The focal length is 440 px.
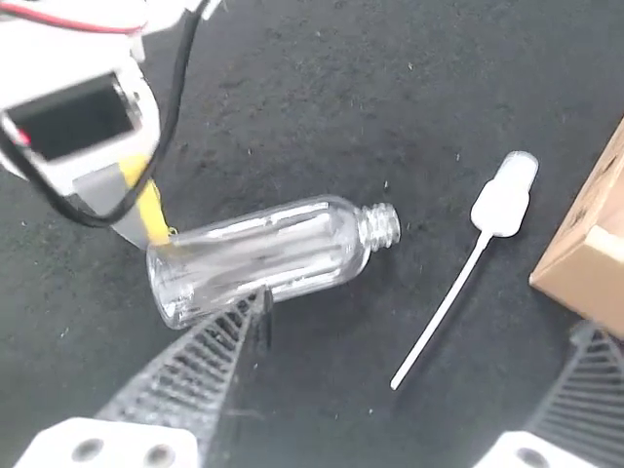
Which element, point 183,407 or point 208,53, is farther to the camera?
point 208,53

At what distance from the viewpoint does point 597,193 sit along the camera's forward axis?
0.19 metres

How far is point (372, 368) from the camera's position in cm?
19.5

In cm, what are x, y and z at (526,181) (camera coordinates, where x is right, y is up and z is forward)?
(10.8, 2.3, 21.7)

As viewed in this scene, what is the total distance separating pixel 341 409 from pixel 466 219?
0.11 m

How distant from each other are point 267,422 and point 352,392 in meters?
0.04

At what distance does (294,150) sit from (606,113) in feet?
0.57

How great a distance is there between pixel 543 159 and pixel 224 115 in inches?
6.84

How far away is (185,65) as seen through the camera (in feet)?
0.87

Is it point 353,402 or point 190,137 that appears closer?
point 353,402

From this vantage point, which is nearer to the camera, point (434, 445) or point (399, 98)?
point (434, 445)

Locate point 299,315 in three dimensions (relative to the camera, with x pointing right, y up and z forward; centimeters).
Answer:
(-0.3, -4.0, 20.4)

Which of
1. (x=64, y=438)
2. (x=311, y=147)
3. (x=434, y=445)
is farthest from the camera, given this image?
(x=311, y=147)

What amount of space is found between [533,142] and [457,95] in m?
0.05

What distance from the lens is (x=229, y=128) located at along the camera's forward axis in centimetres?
24.6

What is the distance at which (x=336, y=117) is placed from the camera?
0.25 meters

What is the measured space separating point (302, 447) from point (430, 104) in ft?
0.61

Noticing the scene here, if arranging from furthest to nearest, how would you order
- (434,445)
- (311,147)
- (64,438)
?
(311,147)
(434,445)
(64,438)

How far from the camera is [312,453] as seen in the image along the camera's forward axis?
183 mm

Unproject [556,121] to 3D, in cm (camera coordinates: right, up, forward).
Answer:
(13.6, 5.9, 24.2)

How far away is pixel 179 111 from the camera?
0.828 feet

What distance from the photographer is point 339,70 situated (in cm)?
26.0

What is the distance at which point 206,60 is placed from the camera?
0.873 ft
